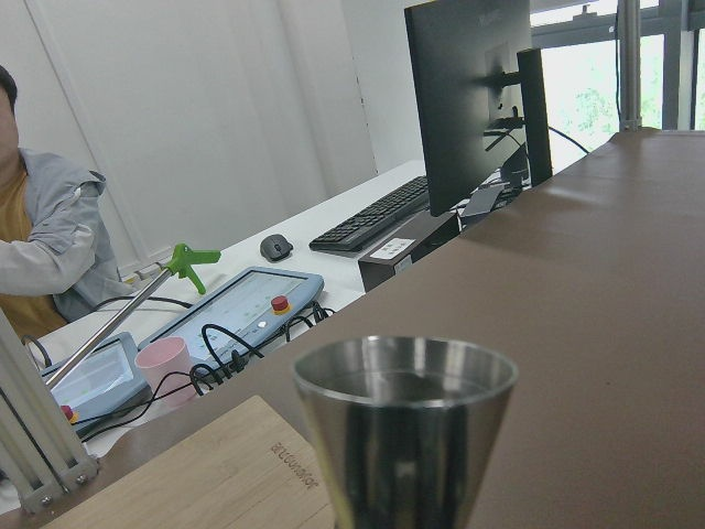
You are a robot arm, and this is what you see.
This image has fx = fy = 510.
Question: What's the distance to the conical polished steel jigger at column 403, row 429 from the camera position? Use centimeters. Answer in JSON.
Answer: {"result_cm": 9.5}

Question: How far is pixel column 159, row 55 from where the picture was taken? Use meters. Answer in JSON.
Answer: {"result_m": 2.290}

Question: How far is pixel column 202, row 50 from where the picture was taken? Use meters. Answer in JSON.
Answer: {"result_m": 2.397}

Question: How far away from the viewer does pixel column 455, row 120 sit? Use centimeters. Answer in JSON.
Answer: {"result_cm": 83.0}

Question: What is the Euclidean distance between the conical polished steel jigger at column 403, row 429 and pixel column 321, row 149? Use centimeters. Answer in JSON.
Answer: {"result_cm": 248.1}

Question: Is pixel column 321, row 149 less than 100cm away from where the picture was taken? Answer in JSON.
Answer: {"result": false}

